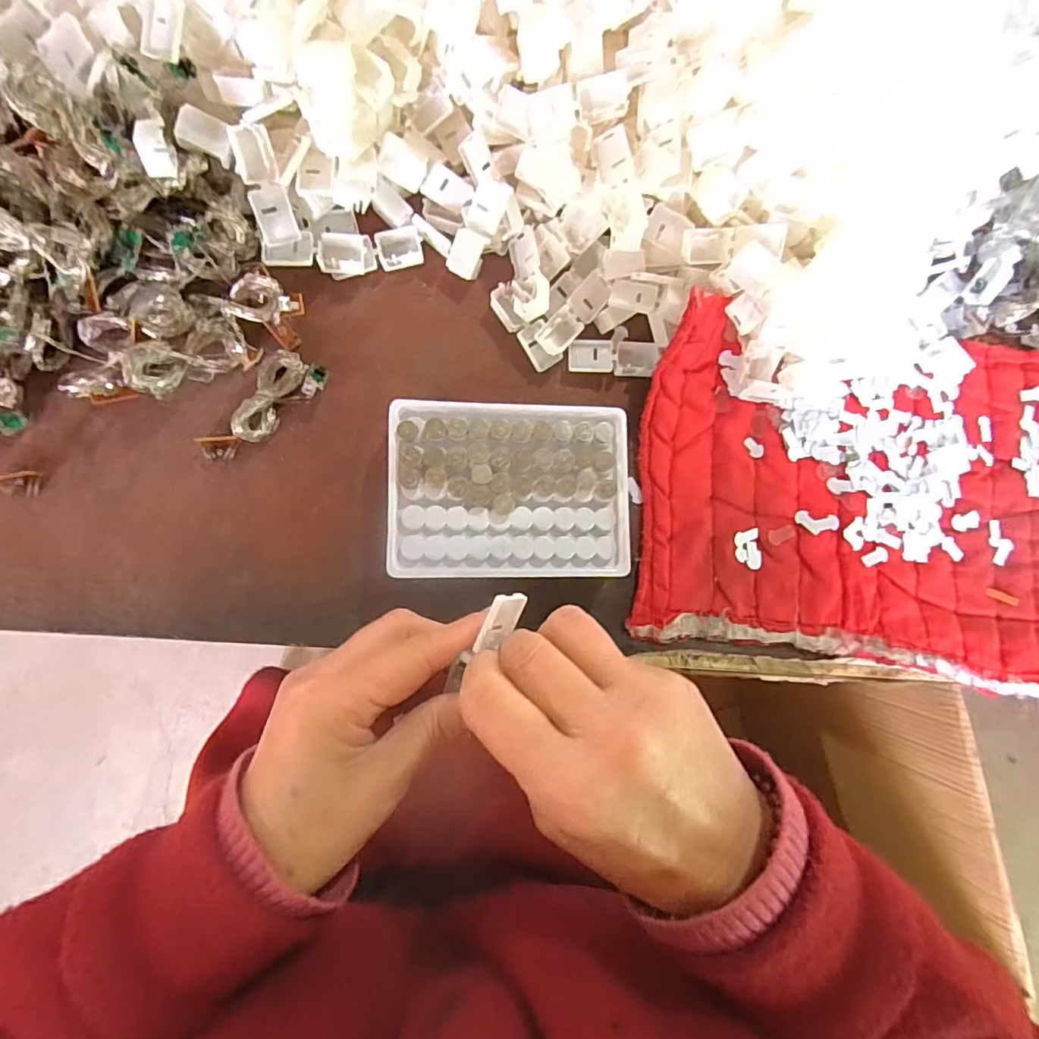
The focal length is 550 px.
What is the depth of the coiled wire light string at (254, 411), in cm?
30.9
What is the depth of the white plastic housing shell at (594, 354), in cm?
34.3
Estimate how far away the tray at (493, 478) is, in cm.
31.2
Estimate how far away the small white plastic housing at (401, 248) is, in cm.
33.3
